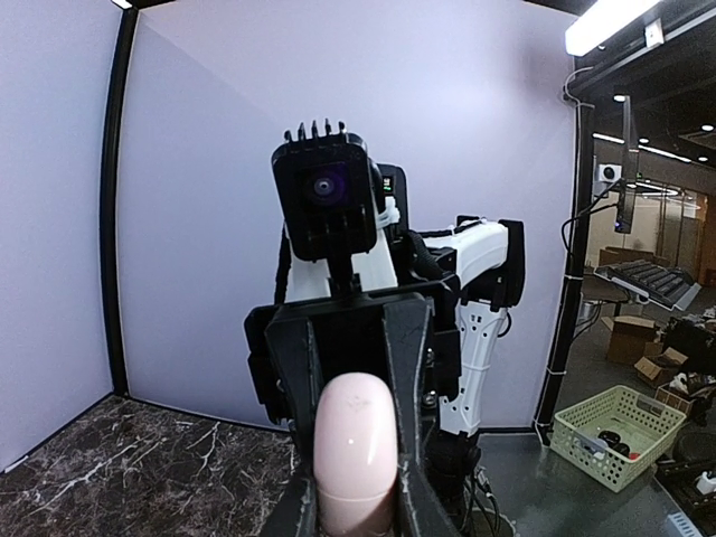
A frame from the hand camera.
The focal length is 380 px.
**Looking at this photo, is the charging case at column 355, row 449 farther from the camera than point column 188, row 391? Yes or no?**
no

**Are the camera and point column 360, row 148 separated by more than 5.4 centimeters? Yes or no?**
yes

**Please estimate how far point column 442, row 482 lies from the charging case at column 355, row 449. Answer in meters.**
Around 0.554 meters, point to point.

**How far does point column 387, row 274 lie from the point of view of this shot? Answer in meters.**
The depth is 0.187 meters.

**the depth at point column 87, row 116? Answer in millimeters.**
About 668 millimeters.

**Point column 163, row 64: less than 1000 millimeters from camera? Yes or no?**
yes

